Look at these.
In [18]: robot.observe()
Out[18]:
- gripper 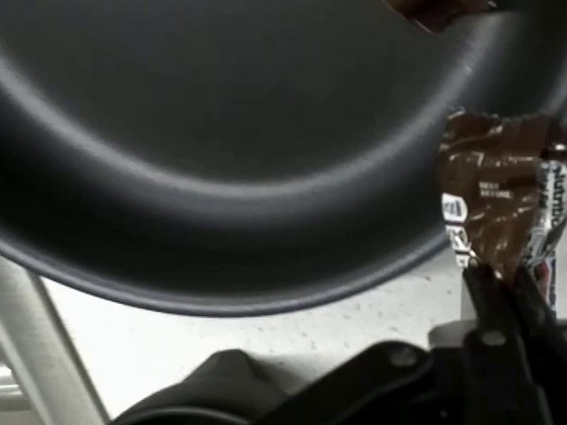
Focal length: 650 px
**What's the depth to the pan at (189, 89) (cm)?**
27.1 centimetres

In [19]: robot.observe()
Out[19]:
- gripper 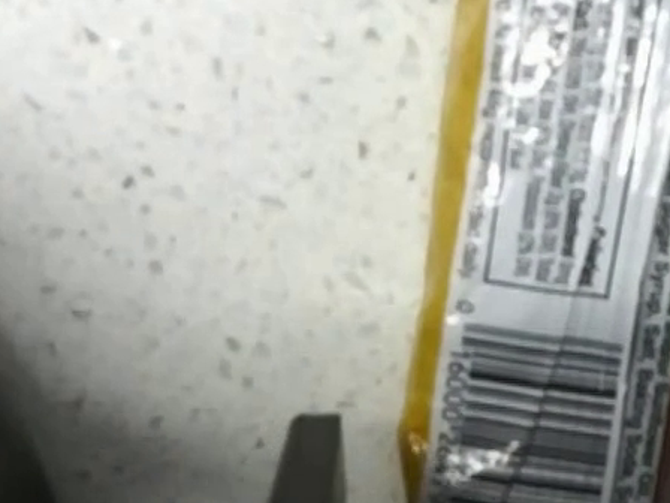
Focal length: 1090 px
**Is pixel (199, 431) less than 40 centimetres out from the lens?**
Yep

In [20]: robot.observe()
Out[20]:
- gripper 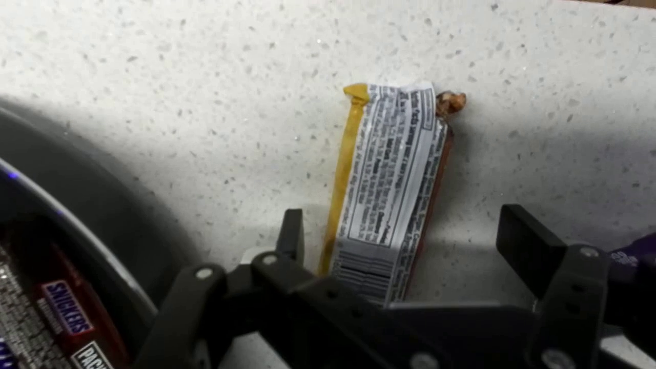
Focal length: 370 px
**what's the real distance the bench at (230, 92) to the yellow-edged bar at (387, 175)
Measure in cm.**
7.7 centimetres

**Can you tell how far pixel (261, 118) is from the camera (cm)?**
16.6 centimetres

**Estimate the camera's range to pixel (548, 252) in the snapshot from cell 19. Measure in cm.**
15.2 centimetres

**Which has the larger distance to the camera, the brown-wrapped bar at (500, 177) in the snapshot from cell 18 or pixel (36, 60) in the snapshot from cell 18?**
Pixel (36, 60) in the snapshot from cell 18

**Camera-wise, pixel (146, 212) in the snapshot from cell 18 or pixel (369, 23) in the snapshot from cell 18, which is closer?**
Pixel (369, 23) in the snapshot from cell 18

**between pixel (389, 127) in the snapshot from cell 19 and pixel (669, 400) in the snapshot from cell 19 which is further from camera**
Pixel (389, 127) in the snapshot from cell 19

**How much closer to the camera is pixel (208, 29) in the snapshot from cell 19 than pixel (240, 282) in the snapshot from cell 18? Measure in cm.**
7.3 centimetres

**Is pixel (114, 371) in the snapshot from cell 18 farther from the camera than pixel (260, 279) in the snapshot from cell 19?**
Yep

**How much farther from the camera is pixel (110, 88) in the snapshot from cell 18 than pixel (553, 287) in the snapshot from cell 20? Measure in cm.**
18.8 centimetres

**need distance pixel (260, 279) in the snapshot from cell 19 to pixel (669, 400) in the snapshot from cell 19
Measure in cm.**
6.9 centimetres

